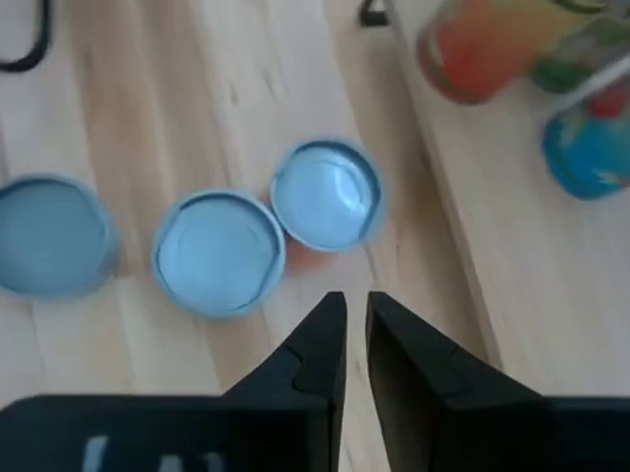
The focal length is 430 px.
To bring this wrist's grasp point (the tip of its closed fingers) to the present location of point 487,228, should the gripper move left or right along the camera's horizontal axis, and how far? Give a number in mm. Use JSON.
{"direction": "right", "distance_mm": 98}

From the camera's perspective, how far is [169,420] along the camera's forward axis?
0.034 m

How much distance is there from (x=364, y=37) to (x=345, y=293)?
200 mm

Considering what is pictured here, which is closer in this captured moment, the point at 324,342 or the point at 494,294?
the point at 324,342

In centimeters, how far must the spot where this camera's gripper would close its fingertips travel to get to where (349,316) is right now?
17.2

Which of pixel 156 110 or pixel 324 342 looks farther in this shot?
pixel 156 110

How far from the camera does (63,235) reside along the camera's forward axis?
0.220m

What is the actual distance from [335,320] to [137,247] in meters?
0.200

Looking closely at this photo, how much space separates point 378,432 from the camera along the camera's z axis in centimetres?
26.6

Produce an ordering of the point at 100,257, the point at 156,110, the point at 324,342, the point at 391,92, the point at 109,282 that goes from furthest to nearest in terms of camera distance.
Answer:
the point at 391,92 > the point at 156,110 > the point at 109,282 > the point at 100,257 > the point at 324,342

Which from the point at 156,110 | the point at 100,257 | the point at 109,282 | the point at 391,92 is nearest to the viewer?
the point at 100,257

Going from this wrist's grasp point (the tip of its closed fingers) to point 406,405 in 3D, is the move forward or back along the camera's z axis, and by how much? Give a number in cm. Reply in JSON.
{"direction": "back", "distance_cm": 3.1}

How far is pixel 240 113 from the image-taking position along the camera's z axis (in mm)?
289

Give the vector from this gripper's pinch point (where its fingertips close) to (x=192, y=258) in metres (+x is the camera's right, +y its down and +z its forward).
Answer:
(-0.071, -0.008, 0.101)

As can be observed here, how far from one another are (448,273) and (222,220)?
0.560 feet

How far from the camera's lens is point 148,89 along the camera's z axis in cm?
27.6

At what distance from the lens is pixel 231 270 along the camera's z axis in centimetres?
21.3

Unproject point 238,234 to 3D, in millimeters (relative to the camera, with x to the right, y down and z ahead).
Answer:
(-39, -1, 217)

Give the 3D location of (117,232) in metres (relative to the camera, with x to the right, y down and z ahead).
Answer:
(-0.116, -0.002, 0.249)

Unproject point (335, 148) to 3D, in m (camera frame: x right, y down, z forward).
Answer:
(0.011, -0.048, 0.236)

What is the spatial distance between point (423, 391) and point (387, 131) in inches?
10.71

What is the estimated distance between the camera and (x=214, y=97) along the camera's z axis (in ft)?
0.942

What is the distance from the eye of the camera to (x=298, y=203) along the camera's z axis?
0.751 feet

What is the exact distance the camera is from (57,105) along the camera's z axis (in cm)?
25.9

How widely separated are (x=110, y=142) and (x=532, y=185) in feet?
0.901

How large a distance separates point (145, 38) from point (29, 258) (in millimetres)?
163

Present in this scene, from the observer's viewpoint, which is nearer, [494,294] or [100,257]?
[100,257]
